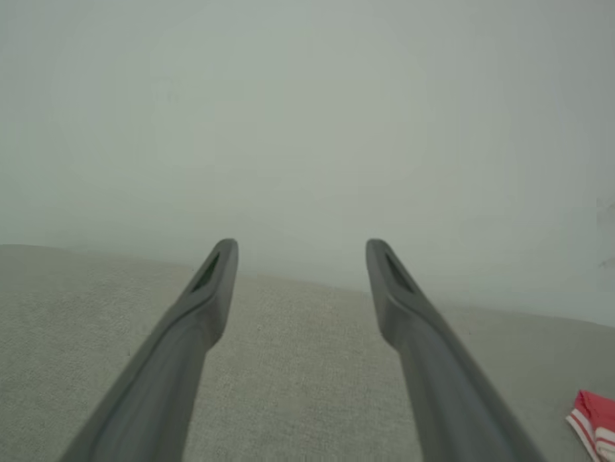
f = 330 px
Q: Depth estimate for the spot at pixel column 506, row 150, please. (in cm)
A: 48.1
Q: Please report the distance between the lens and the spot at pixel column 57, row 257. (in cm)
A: 51.3
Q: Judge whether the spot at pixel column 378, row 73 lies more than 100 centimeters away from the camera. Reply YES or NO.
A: NO
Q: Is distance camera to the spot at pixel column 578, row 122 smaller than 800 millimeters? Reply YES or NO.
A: YES
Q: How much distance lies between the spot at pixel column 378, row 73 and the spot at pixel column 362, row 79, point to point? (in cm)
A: 2.4
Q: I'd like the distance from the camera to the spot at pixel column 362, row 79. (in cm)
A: 49.1
